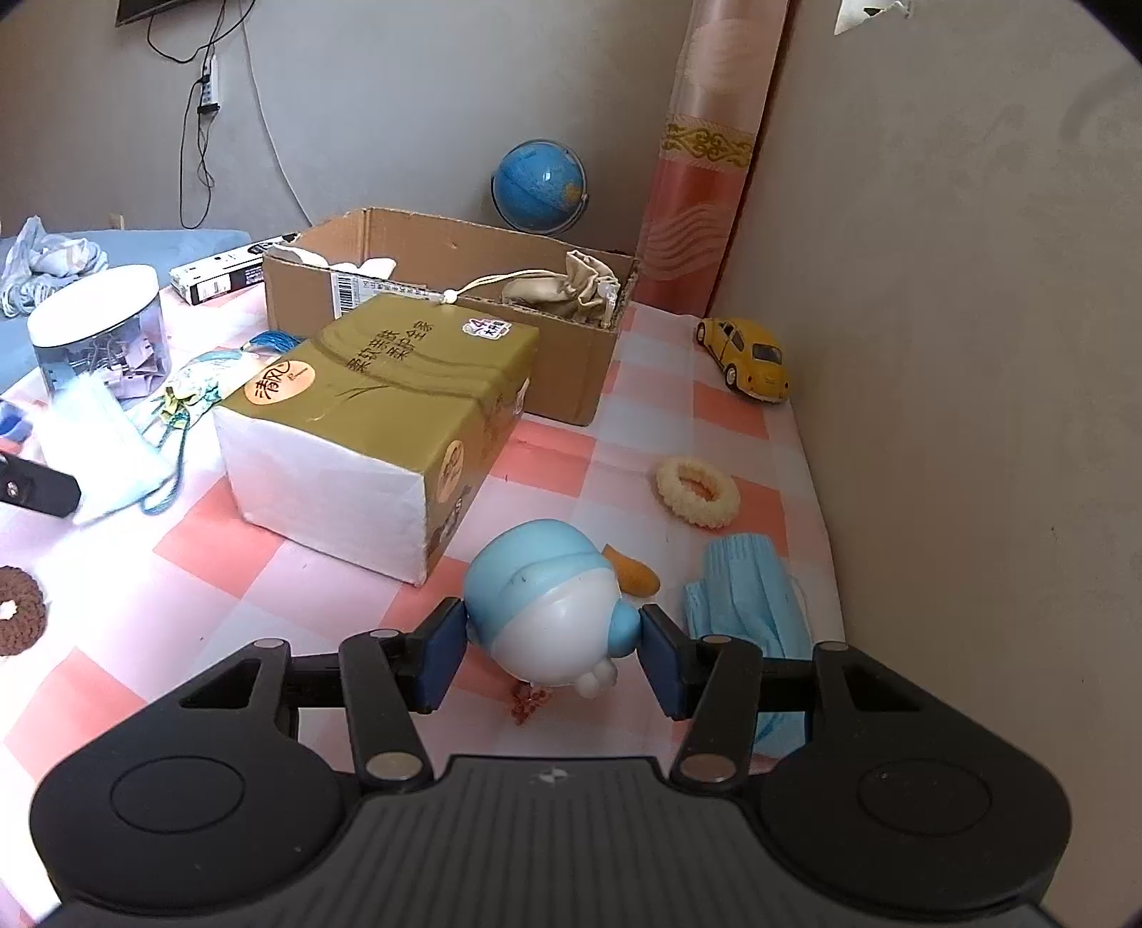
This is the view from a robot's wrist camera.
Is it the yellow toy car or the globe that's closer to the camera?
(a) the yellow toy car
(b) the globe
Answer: a
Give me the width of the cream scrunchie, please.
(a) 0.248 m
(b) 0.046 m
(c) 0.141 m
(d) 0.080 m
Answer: b
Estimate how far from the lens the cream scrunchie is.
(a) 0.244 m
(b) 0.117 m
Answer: a
